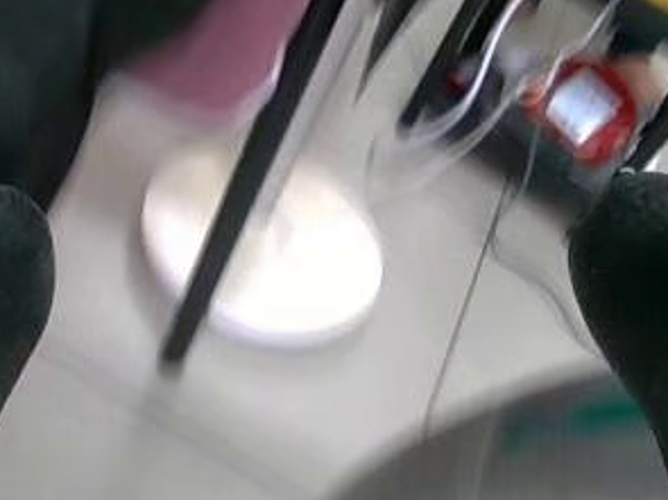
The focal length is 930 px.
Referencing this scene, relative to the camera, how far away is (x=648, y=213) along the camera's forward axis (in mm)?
95

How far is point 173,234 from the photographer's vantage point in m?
0.954

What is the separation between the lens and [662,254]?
0.092m

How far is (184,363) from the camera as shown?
3.057 feet

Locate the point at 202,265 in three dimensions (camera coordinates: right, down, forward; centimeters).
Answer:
(-11.5, 1.4, 78.7)

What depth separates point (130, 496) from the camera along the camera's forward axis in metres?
0.856

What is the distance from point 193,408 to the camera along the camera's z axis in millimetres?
905

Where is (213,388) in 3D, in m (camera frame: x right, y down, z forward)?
(-0.122, 0.138, 0.922)

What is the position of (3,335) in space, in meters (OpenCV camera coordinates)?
(-0.033, 0.009, 0.088)

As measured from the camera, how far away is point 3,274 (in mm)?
87

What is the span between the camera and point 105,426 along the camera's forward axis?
87.7 centimetres

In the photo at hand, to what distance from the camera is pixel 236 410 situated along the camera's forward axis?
91.6 centimetres

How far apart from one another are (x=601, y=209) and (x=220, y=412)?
836mm
